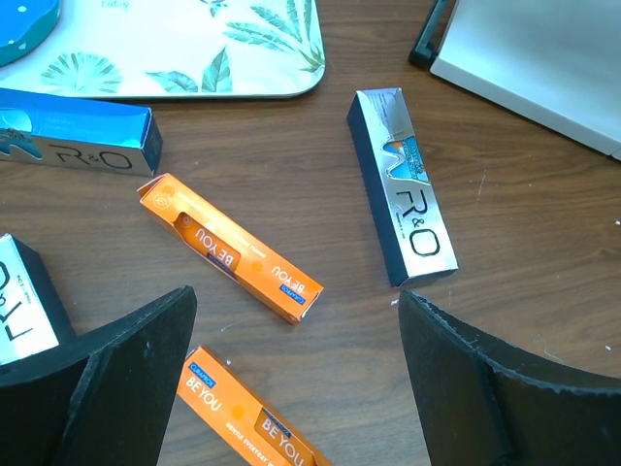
Q1. How far ahead of the fingertips is the blue carton seen at (46, 130), measured along the gripper's pointing direction?
A1. About 0.18 m along the axis.

Q2. Operator question: is the blue carton seen at (46, 130) to the gripper's left in this view?
A2. yes

